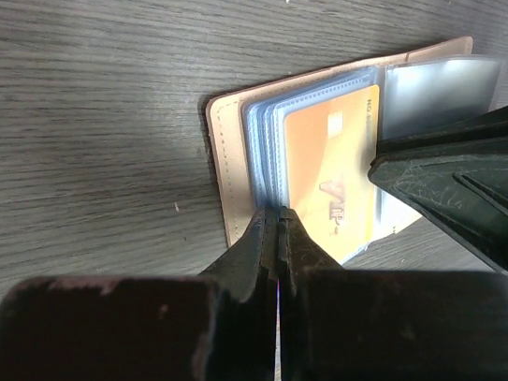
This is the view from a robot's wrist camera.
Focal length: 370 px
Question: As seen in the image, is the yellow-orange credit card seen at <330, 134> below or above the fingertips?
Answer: Above.

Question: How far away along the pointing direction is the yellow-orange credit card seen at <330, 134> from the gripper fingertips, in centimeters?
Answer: 3 centimeters.

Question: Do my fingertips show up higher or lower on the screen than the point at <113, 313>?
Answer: Higher.

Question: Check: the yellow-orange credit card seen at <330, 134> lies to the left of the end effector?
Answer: No.

